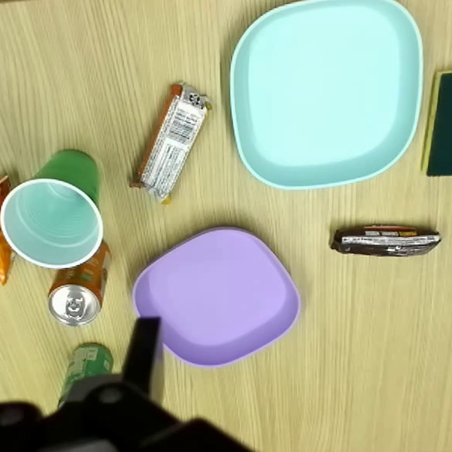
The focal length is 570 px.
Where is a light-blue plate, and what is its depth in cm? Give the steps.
Pixel: (326, 93)
Edges: (229, 94), (422, 94)
Span in pixels = 422 - 229 = 193 px
Real span ≈ 19.1 cm
Distance = focal length × real span / span in pixels = 570 × 19.1 / 193 = 56.4 cm
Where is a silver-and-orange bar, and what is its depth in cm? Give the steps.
Pixel: (172, 143)
Edges: (152, 195), (193, 88)
Span in pixels = √((193 - 152)² + (195 - 88)²) = 115 px
Real span ≈ 12.1 cm
Distance = focal length × real span / span in pixels = 570 × 12.1 / 115 = 60.0 cm
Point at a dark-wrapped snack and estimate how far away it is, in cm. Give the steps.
Pixel: (385, 240)
Edges: (331, 241), (440, 241)
Span in pixels = 440 - 331 = 109 px
Real span ≈ 12.6 cm
Distance = focal length × real span / span in pixels = 570 × 12.6 / 109 = 65.9 cm
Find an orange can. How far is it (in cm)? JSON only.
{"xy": [87, 276], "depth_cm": 59.4}
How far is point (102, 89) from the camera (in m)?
0.57
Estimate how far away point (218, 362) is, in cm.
74.1
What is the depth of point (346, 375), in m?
0.80
